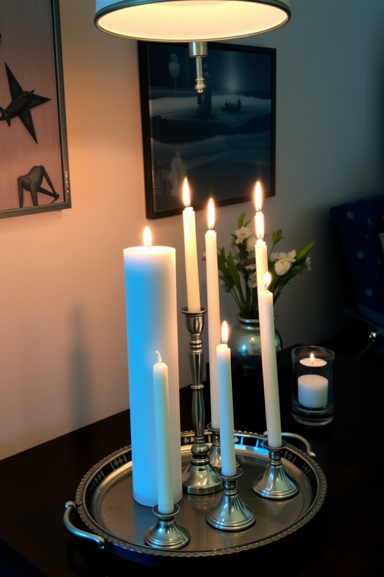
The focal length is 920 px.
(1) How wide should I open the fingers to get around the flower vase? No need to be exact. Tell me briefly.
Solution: About 0.1 m, judging by the image.
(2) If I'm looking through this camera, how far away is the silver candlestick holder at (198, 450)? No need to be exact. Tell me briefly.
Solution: 1.3 m or so.
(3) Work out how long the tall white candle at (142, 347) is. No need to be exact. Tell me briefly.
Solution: It measures roughly 0.3 m.
